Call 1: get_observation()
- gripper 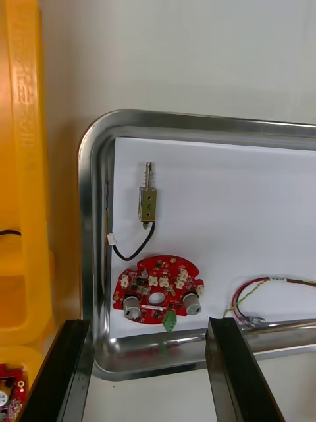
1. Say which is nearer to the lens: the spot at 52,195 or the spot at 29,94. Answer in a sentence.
In this photo, of the spot at 52,195 and the spot at 29,94, the one closer to the camera is the spot at 29,94.
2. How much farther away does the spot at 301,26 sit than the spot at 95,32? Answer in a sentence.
The distance from the camera to the spot at 301,26 exceeds that to the spot at 95,32 by 0.037 meters.
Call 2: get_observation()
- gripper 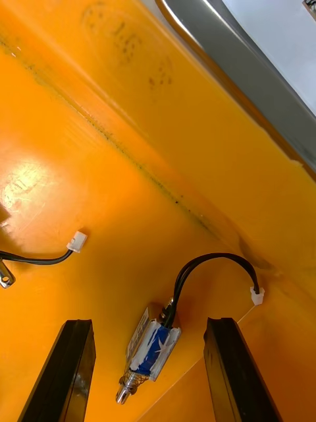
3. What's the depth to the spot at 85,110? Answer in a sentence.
The spot at 85,110 appears at a camera distance of 0.100 meters.
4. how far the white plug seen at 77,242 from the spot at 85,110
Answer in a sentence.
The white plug seen at 77,242 and the spot at 85,110 are 0.053 meters apart.
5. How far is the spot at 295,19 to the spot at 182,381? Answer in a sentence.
The real-world distance between the spot at 295,19 and the spot at 182,381 is approximately 0.173 meters.
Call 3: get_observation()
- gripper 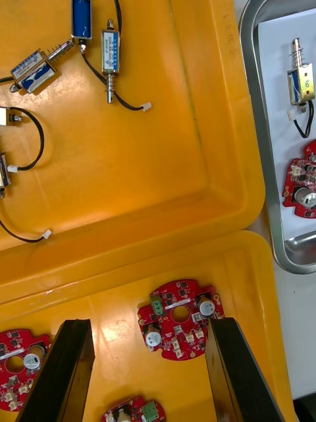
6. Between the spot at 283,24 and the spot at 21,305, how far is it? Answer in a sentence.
The estimated distance from the spot at 283,24 to the spot at 21,305 is 0.316 meters.
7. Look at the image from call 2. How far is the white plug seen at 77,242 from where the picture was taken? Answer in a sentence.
Looking through the camera, the white plug seen at 77,242 is about 0.108 meters away.
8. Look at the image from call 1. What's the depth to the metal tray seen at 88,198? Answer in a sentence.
The distance between the lens and the metal tray seen at 88,198 is 0.206 meters.
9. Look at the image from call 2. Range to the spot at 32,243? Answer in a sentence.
The camera sees the spot at 32,243 at a depth of 0.112 meters.
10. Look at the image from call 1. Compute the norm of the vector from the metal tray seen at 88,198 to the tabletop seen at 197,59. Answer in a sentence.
A straight line from the metal tray seen at 88,198 to the tabletop seen at 197,59 would be 0.154 meters long.
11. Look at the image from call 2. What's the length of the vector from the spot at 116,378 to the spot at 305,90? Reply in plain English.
Straight-line distance, the spot at 116,378 to the spot at 305,90: 0.161 meters.
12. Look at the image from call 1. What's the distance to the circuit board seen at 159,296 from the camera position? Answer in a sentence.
The z-distance from the camera to the circuit board seen at 159,296 is 0.271 meters.
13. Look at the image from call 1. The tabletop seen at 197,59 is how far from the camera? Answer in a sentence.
The camera is separated from the tabletop seen at 197,59 by 0.226 meters.
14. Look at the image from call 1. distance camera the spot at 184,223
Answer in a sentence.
Along the camera's viewing axis, the spot at 184,223 is 0.260 meters out.
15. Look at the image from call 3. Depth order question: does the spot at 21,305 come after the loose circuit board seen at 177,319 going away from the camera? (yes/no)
no
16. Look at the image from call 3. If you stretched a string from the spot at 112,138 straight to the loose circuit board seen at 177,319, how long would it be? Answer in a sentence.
Going straight from the spot at 112,138 to the loose circuit board seen at 177,319 covers 0.201 meters.
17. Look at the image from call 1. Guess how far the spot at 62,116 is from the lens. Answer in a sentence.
The photo places the spot at 62,116 at a depth of 0.213 meters.
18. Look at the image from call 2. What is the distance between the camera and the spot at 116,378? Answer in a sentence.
From where the picture was taken, the spot at 116,378 is about 0.129 meters away.
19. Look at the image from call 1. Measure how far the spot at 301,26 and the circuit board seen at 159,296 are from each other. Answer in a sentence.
The spot at 301,26 and the circuit board seen at 159,296 sit about 0.297 meters from each other.
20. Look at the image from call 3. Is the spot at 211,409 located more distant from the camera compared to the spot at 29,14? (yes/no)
yes
